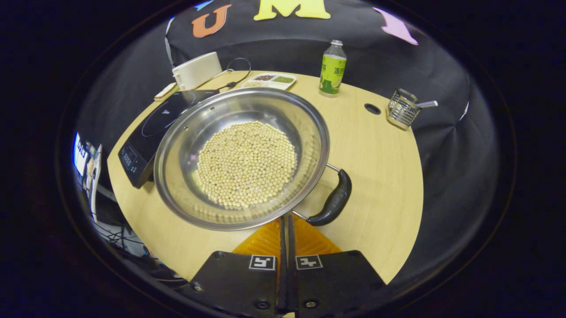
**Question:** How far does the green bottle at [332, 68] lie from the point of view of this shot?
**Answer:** It's about 0.279 meters away.

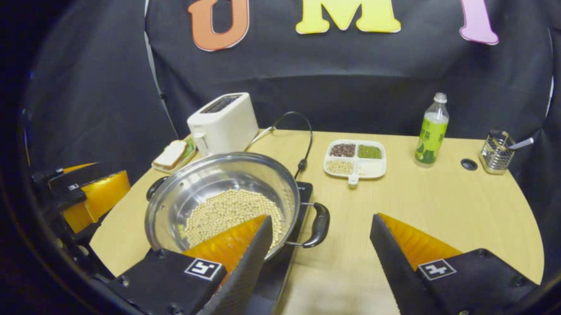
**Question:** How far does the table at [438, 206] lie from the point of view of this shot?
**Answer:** It's about 0.326 meters away.

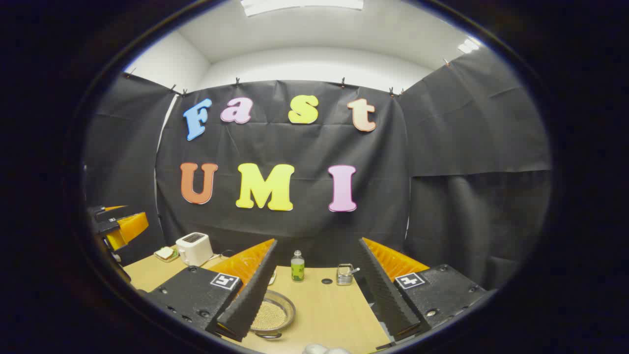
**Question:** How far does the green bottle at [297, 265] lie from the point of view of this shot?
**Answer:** It's about 0.595 meters away.

